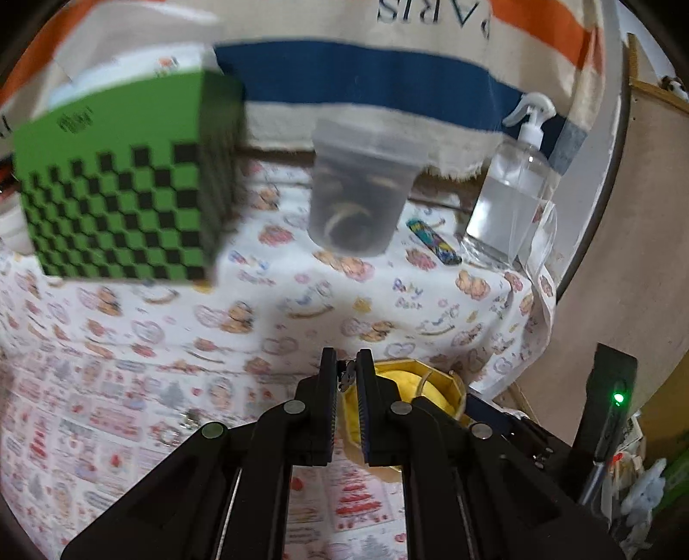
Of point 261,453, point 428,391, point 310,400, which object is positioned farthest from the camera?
point 428,391

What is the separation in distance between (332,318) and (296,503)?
0.562 feet

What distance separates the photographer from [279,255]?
0.646 feet

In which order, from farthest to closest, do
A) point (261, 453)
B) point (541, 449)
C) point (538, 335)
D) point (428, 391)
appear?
point (538, 335) → point (428, 391) → point (541, 449) → point (261, 453)

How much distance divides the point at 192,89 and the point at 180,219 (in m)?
0.074

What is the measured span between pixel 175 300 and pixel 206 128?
5.47 inches

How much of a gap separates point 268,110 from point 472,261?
9.99 inches

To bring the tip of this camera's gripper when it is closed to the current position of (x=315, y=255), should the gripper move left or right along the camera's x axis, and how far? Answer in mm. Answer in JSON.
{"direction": "left", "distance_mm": 21}

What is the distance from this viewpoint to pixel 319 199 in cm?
20.2

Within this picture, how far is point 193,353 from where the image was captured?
0.229 metres

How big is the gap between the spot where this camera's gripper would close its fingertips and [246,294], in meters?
0.106

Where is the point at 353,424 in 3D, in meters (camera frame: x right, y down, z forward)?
(0.009, 0.118, 0.207)

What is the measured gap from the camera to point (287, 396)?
0.825ft

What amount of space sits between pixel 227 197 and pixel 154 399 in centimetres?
21.5

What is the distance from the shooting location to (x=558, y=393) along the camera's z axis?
10.03 inches

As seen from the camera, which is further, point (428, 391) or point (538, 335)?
point (538, 335)

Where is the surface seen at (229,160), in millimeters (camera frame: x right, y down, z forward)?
(-97, -109, 194)

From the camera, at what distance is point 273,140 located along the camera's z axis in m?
0.215

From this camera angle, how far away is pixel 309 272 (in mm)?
199

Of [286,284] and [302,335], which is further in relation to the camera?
[302,335]

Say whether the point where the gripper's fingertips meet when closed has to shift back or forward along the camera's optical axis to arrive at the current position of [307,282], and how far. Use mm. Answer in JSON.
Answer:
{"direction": "forward", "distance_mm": 74}

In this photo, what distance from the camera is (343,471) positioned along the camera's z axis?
0.651ft

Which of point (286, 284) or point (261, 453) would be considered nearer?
point (261, 453)

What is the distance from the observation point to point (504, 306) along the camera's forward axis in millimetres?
264

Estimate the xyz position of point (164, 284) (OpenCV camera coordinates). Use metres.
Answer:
(-0.141, -0.003, 0.175)

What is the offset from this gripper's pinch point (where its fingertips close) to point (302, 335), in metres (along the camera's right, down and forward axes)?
(-0.037, 0.009, 0.110)

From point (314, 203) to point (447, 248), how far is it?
0.138 metres
